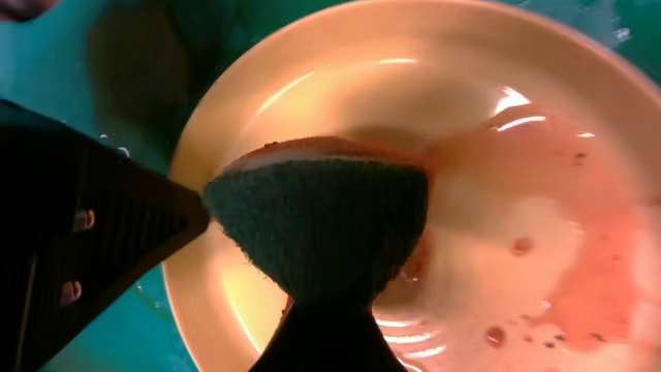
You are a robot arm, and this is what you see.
What's the distance to the point at (152, 103) from the camera position?
1. 15.5 centimetres 2. 9.9 centimetres
Answer: 1
Depth estimate for the point at (556, 283), please.
1. 5.2 centimetres 2. 11.1 centimetres
Answer: 2
Please determine how far apart the point at (56, 302) and the point at (556, 283) are.
1. 15.0 centimetres 2. 8.7 centimetres
Answer: 1
How far apart are the point at (124, 63) and the point at (603, 158) in real space, point to point?
1. 4.0 centimetres 2. 6.8 centimetres 3. 19.4 centimetres 4. 11.5 centimetres
Answer: 3
How far back from the lens is the point at (603, 158)?
1. 10.2 centimetres 2. 39.2 centimetres 3. 20.0 centimetres
Answer: 1
The point at (18, 33) — depth?
1. 11.6 centimetres 2. 17.3 centimetres
Answer: 2
How far away does the point at (56, 302) sit from the point where this was shot?
1. 3.3 centimetres 2. 5.4 centimetres 3. 8.7 centimetres
Answer: 3
Is the point at (124, 63) or is the point at (593, 94) the farther one from the camera?
1. the point at (124, 63) 2. the point at (593, 94)
Answer: 1
